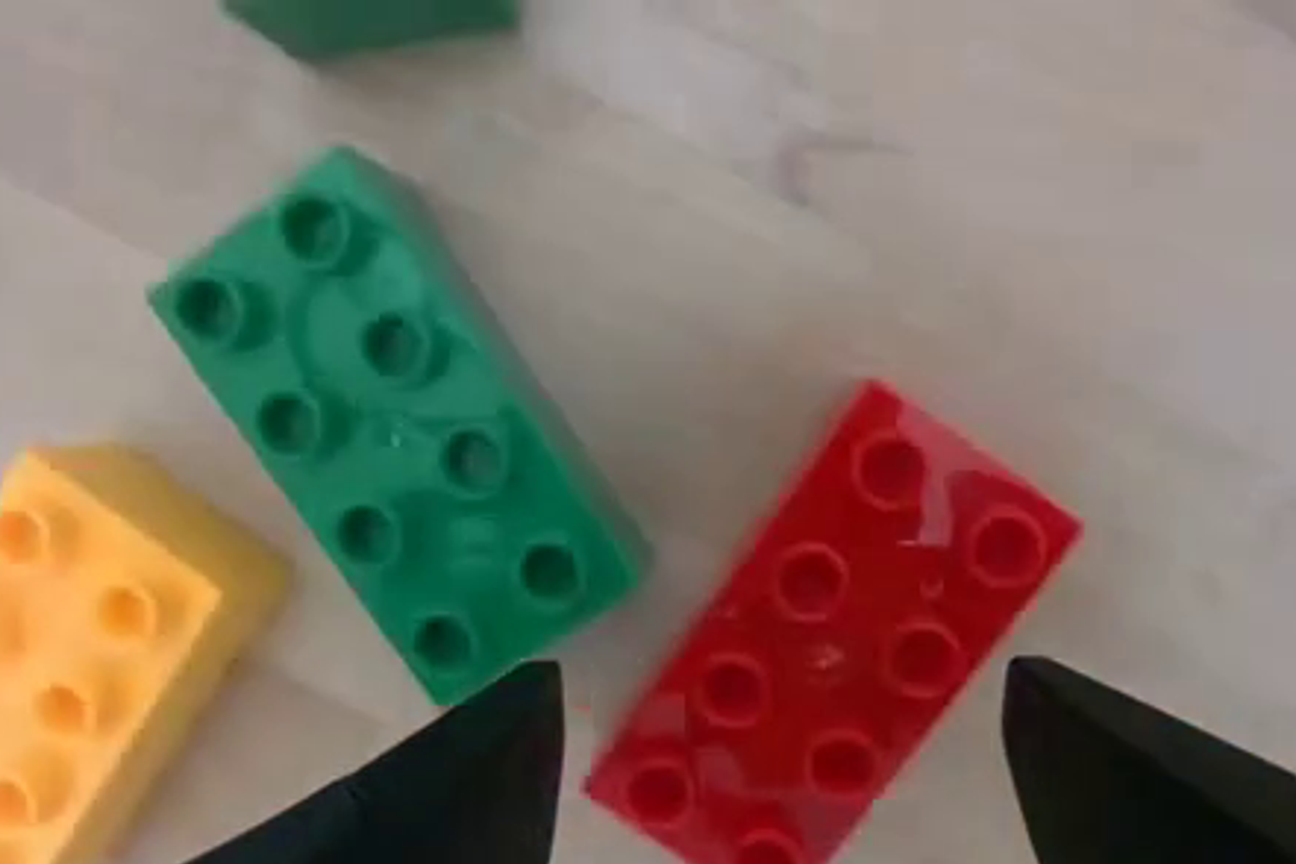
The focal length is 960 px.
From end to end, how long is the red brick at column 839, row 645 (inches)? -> 2.4 inches
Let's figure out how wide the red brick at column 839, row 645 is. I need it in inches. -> 1.2 inches
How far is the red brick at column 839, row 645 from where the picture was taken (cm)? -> 11.3 centimetres
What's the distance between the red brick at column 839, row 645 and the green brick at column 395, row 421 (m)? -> 0.058 metres
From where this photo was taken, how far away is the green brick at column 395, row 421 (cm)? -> 11.2 centimetres
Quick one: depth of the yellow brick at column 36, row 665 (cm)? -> 11.9 centimetres
